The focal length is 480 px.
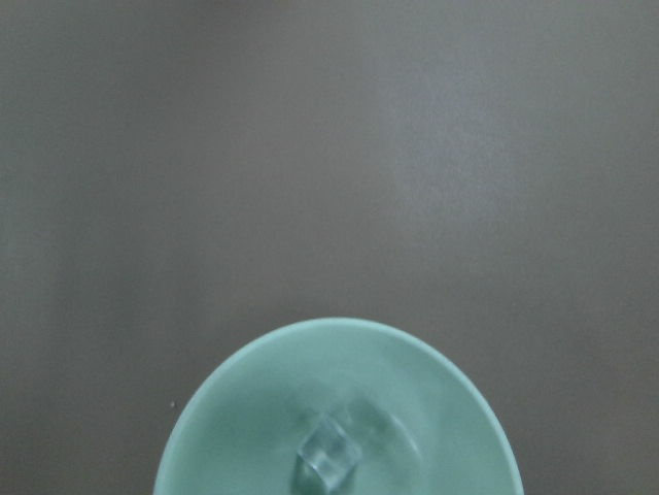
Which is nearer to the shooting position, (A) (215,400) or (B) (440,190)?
(A) (215,400)

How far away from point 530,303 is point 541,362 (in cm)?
3.1

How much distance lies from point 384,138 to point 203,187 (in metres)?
0.119

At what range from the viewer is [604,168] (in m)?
0.287

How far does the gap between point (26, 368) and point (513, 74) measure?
0.347m

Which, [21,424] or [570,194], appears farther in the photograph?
[570,194]

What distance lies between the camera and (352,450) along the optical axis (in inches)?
8.93

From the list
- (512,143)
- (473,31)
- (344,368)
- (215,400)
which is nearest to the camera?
(215,400)

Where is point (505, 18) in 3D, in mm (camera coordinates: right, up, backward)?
(126, 165, -344)

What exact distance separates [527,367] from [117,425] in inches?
8.27

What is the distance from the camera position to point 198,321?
26.2 centimetres

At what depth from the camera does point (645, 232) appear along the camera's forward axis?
0.268m

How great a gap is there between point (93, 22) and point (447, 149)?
0.290 metres

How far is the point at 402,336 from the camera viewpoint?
8.02 inches

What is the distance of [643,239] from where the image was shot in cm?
26.6

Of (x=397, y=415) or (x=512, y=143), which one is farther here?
(x=512, y=143)

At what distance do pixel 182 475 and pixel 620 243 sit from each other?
0.252 meters

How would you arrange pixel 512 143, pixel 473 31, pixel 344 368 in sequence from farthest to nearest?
pixel 473 31 → pixel 512 143 → pixel 344 368

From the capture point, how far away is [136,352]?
0.844 ft

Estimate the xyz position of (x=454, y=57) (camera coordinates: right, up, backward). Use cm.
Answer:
(8.6, 13.1, -33.2)

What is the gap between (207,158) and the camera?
1.013 feet

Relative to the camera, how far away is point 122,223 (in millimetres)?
292

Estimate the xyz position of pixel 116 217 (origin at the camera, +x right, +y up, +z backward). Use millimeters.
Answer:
(-132, 18, -294)
